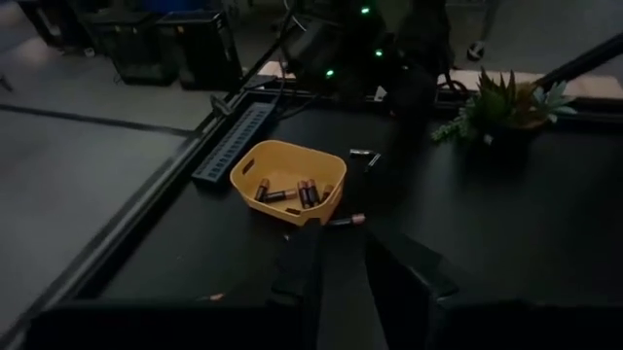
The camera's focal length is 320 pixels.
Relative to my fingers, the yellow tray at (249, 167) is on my left.
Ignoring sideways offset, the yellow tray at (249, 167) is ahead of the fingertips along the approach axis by 0.365 m.
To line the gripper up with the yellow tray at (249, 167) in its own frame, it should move 0.110 m to the left and 0.096 m down.
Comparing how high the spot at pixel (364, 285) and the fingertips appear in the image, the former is lower.
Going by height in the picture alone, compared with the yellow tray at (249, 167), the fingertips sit lower.
